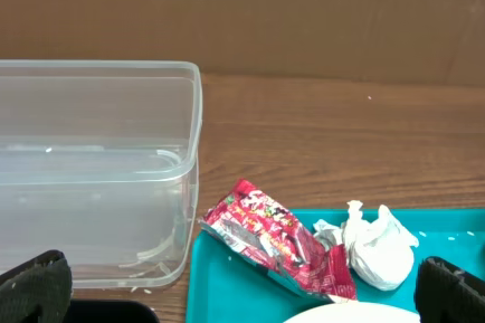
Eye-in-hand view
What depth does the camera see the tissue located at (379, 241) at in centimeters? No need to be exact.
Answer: 28
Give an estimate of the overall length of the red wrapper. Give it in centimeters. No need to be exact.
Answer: 13
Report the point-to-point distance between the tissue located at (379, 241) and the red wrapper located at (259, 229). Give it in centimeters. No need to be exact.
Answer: 9
